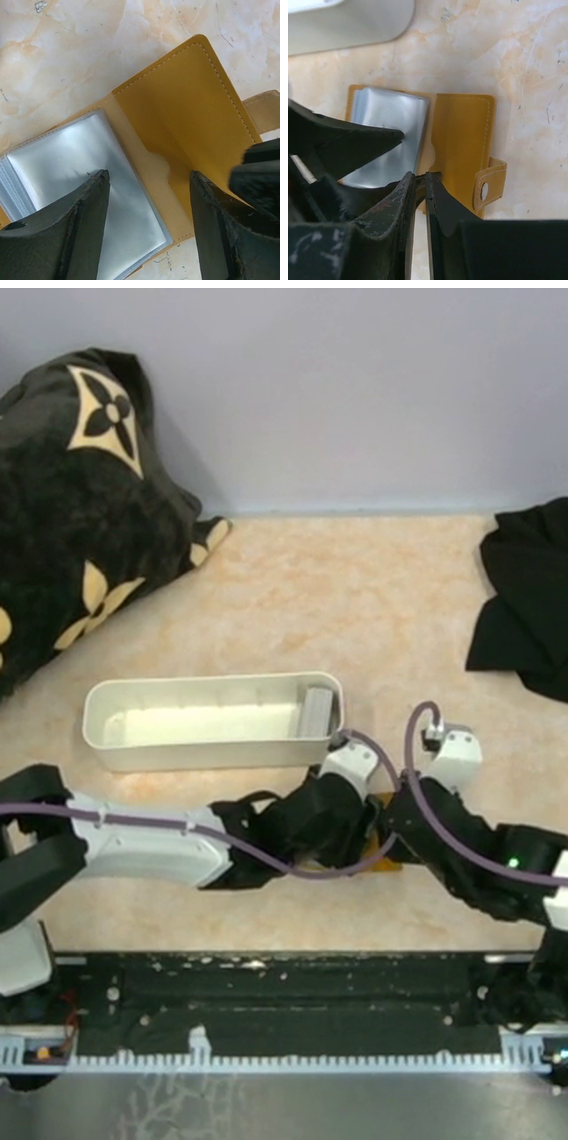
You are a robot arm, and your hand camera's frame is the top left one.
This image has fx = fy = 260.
To be in line with the card holder at 177,119, the fingertips should slide 16 millimetres to the right.
The remaining forward travel before the fingers are even with the card holder at 177,119 is 20 millimetres.
